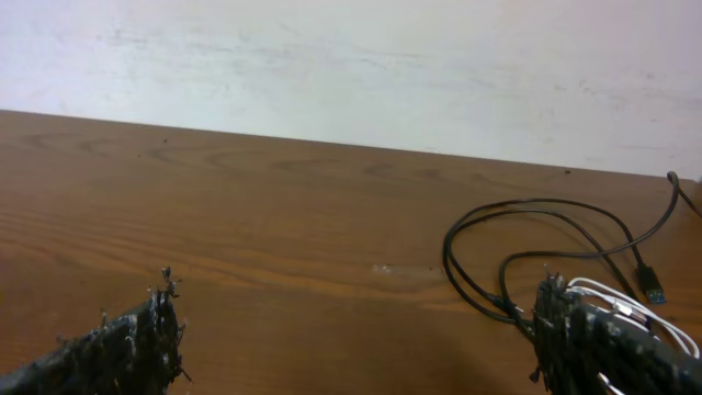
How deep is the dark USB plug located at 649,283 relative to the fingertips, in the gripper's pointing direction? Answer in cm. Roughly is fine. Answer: The dark USB plug located at 649,283: 22 cm.
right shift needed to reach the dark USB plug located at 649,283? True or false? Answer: true
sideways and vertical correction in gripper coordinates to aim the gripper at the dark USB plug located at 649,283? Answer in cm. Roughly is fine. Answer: It's 30 cm to the right and 16 cm down in the gripper's frame.
